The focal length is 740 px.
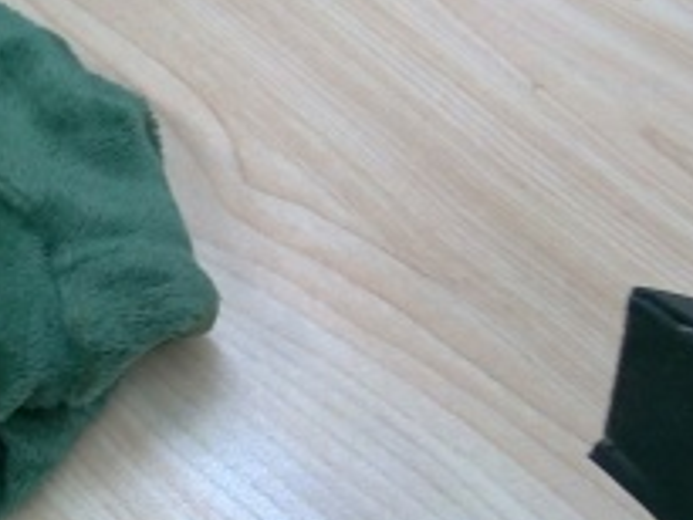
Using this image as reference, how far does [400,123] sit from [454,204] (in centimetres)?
3.3

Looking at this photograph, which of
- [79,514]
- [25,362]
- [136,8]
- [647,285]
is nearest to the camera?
[25,362]

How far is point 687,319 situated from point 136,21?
204 millimetres

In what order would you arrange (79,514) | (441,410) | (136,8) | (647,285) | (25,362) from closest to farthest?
1. (25,362)
2. (79,514)
3. (441,410)
4. (647,285)
5. (136,8)

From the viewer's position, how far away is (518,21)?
0.265 m

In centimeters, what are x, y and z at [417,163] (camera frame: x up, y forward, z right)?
(2.9, 22.7, 2.0)

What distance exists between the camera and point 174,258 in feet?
0.507

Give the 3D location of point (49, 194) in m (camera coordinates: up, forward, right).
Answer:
(0.014, 0.145, -0.061)

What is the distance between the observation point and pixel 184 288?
15.1cm

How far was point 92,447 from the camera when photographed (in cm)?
16.7

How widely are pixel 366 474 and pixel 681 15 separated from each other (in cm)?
20.4

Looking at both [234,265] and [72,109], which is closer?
[72,109]

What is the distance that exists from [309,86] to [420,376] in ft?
0.330

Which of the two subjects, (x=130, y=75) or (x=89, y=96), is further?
(x=130, y=75)

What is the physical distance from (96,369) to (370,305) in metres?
0.082

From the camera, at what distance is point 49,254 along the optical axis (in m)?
0.141

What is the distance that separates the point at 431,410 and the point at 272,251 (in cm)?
5.9

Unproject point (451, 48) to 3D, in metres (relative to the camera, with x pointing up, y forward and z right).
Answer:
(0.070, 0.254, 0.034)

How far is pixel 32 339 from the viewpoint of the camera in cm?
13.2

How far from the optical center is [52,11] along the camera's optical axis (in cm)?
23.5

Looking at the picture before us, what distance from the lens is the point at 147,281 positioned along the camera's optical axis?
145 mm

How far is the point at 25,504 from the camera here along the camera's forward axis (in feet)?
0.518

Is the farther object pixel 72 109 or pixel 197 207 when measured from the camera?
pixel 197 207
